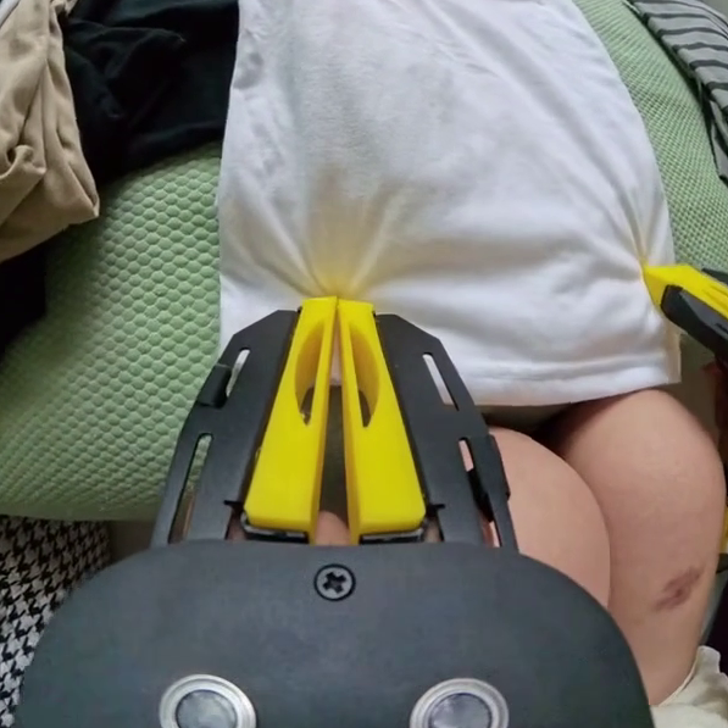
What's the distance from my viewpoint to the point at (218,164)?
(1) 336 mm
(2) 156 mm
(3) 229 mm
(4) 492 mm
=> 2
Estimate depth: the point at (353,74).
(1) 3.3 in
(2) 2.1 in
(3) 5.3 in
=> 3
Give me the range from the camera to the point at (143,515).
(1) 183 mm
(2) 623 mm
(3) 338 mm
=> 1
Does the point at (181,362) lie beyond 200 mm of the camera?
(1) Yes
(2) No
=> 2
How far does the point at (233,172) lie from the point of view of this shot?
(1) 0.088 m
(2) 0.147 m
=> 2
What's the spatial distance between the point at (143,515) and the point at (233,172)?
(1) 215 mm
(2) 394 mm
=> 1
